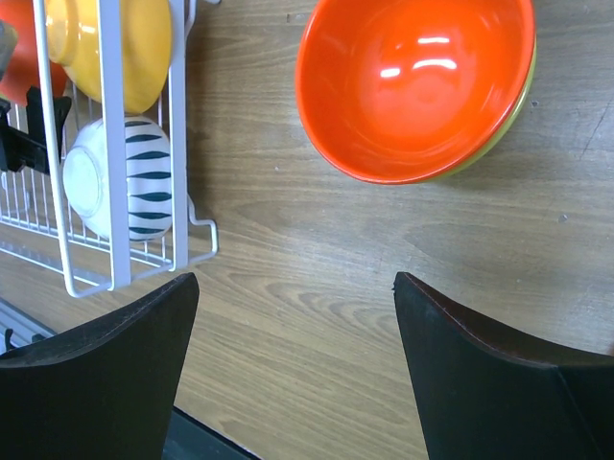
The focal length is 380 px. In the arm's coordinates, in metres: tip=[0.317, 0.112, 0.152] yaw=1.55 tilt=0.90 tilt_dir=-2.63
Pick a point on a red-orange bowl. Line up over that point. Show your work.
Red-orange bowl: at (408, 83)
Where the gripper would land: (405, 237)
Gap right in the picture ≈ 0.017 m
Gap up in the picture ≈ 0.089 m
Picture right, in the arm's axes = (cos(yaw), sin(yaw)) = (cos(1.55), sin(1.55)) = (0.021, 1.000)
Picture up, in the arm's axes = (-sin(yaw), cos(yaw)) = (-1.000, 0.021)
Move = gap right * picture right + gap up * picture up = 0.017 * (0.021, 1.000) + 0.089 * (-1.000, 0.021) = (-0.089, 0.019) m
Goal = tip + move = (0.317, 0.112) + (-0.089, 0.019) = (0.228, 0.131) m
Length of the move = sqrt((-0.089)^2 + 0.019^2) = 0.091 m
Lined up to begin with (within 0.02 m)? 0.091 >= 0.02, so no
